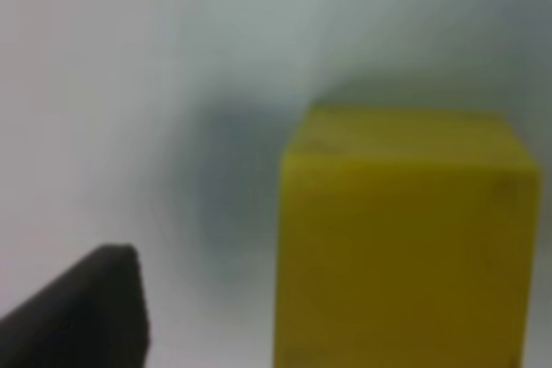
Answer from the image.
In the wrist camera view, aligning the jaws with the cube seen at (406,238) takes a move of 0.1 inches right and 0.4 inches up.
